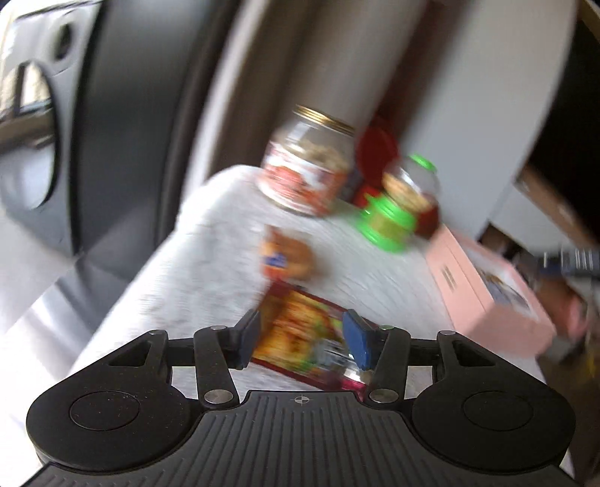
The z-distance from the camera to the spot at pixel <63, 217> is 0.661 m.
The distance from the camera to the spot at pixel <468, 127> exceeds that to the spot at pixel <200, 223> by 0.522 m.
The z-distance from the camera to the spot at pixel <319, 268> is 0.305 m.
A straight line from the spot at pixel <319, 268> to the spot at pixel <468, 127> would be 0.887 m long.
